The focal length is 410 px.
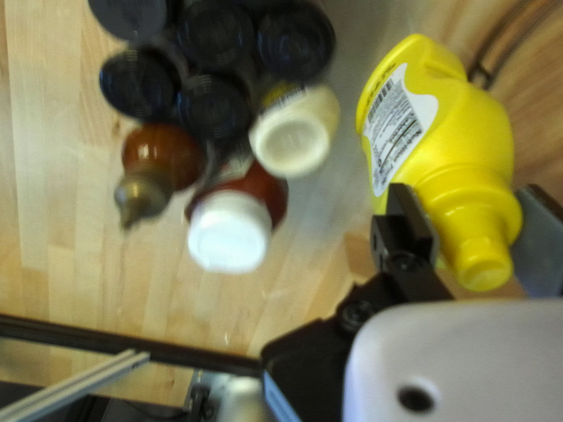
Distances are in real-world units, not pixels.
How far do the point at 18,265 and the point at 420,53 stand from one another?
48.5 centimetres

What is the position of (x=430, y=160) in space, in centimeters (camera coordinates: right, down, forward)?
(5.5, -1.9, 14.9)

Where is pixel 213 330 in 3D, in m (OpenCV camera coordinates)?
(-0.088, 0.157, 0.544)

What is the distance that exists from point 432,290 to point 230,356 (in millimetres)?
507

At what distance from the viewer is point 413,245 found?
0.420ft

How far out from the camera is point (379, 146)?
0.185 meters

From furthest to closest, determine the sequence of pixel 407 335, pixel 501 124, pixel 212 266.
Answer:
pixel 212 266, pixel 501 124, pixel 407 335

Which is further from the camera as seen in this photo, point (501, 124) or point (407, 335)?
point (501, 124)

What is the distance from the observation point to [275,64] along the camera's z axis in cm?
23.6

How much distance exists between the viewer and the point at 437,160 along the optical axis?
0.483 ft

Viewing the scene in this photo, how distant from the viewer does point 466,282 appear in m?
0.131

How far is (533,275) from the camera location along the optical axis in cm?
13.8

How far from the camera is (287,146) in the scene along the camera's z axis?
235mm

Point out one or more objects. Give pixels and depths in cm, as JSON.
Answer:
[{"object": "yellow squeeze bottle", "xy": [473, 132], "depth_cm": 15.0}]

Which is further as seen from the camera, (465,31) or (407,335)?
(465,31)

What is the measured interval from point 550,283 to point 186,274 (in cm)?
41.1

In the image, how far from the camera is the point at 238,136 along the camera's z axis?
0.914ft

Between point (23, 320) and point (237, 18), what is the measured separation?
0.497 m
